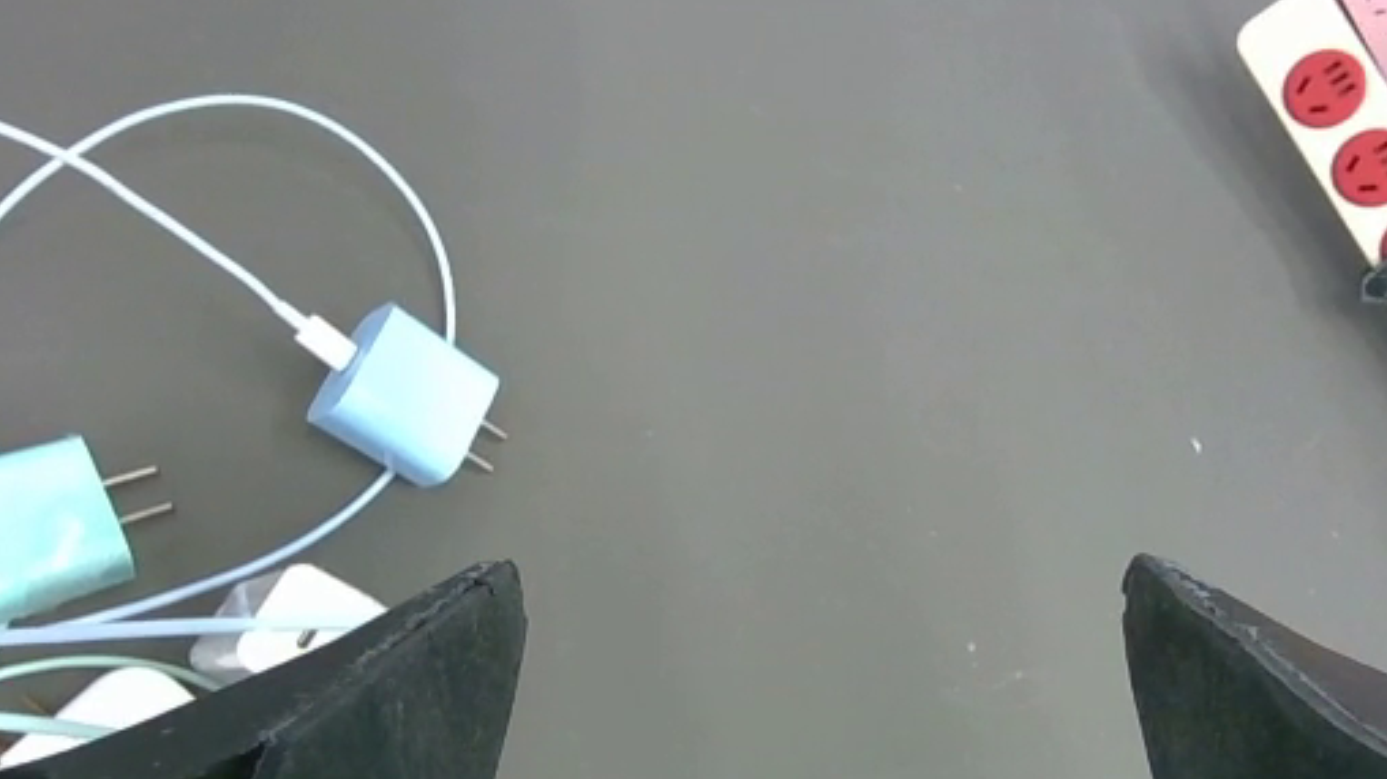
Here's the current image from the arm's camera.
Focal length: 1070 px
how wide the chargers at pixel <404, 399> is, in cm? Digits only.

4.3

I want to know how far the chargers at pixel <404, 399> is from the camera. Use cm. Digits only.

32.3

